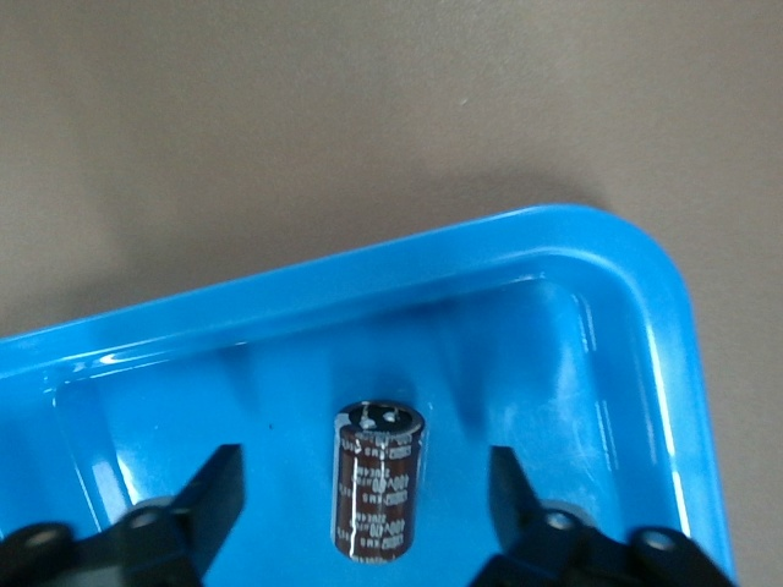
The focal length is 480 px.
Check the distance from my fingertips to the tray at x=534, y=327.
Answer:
3.1 inches
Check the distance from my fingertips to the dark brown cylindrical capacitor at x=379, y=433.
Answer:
1.0 inches
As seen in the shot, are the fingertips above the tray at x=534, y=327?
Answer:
no
